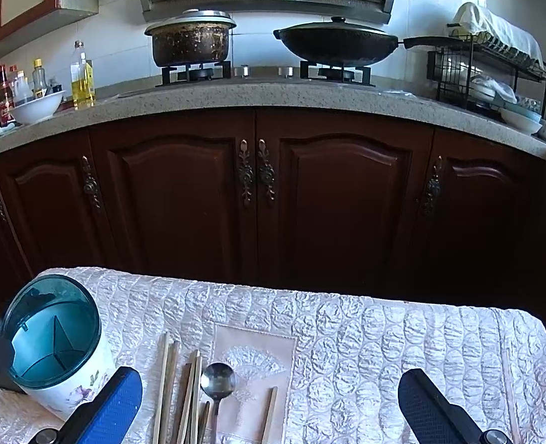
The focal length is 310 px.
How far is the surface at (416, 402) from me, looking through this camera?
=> 3 inches
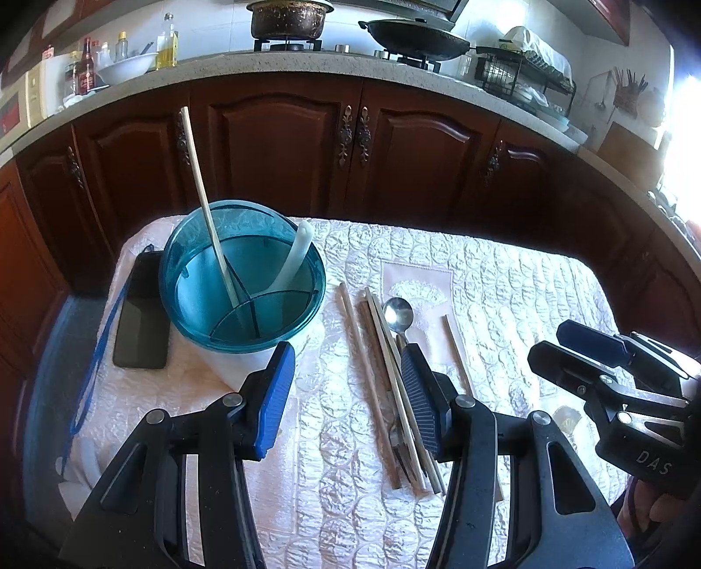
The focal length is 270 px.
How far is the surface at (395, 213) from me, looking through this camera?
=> 30 inches
